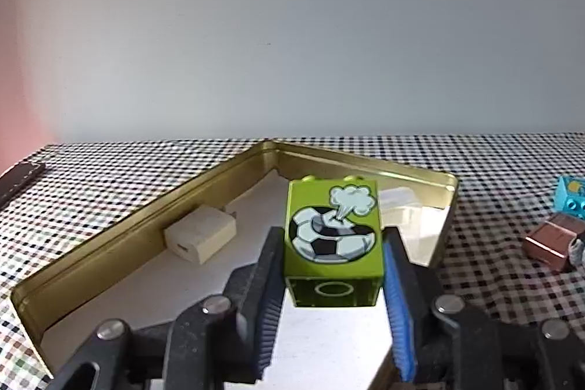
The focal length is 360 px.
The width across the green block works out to 0.031 m.
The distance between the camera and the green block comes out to 0.108 m.
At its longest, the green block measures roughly 0.045 m.
